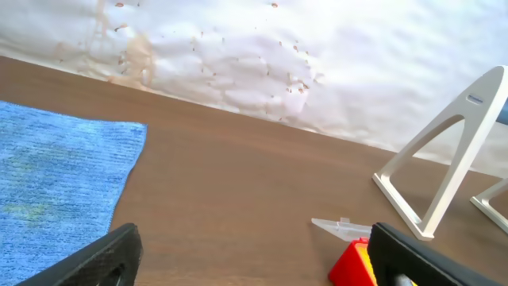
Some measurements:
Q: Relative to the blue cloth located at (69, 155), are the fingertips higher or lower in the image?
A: lower
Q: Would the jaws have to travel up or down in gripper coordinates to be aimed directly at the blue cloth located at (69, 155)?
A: down
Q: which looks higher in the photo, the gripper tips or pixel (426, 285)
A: the gripper tips
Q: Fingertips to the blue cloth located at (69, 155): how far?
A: 331 millimeters
